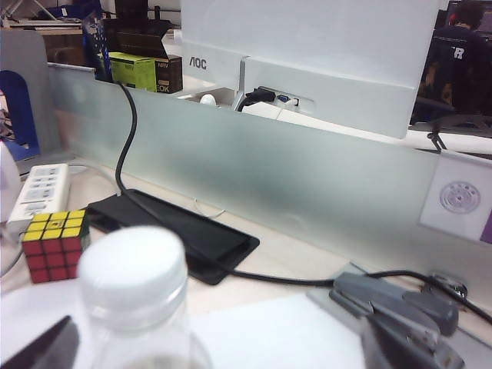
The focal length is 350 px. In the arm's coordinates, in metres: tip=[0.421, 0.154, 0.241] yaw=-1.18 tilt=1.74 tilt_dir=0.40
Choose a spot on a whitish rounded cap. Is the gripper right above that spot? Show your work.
Whitish rounded cap: at (132, 270)
Spot straight below the gripper: below the picture
Gap right in the picture ≈ -0.037 m
Gap up in the picture ≈ 0.038 m
Picture right, in the arm's axes = (cos(yaw), sin(yaw)) = (cos(-1.18), sin(-1.18)) = (0.381, -0.925)
Picture up, in the arm's axes = (-sin(yaw), cos(yaw)) = (0.925, 0.381)
Move = gap right × picture right + gap up × picture up = -0.037 × (0.381, -0.925) + 0.038 × (0.925, 0.381) = (0.021, 0.049) m
New position = tip + move = (0.421, 0.154) + (0.021, 0.049) = (0.442, 0.203) m
Distance to move = √(0.021² + 0.049²) = 0.053 m
Lined up (within 0.02 m)? 0.053 ≥ 0.02, so no
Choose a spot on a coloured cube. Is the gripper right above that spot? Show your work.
Coloured cube: at (55, 240)
Spot straight below the gripper: below the picture
Gap right in the picture ≈ -0.199 m
Gap up in the picture ≈ 0.247 m
Picture right, in the arm's axes = (cos(yaw), sin(yaw)) = (cos(-1.18), sin(-1.18)) = (0.381, -0.925)
Picture up, in the arm's axes = (-sin(yaw), cos(yaw)) = (0.925, 0.381)
Move = gap right × picture right + gap up × picture up = -0.199 × (0.381, -0.925) + 0.247 × (0.925, 0.381) = (0.153, 0.278) m
New position = tip + move = (0.421, 0.154) + (0.153, 0.278) = (0.574, 0.432) m
Distance to move = √(0.153² + 0.278²) = 0.317 m
Lined up (within 0.02 m)? 0.317 ≥ 0.02, so no
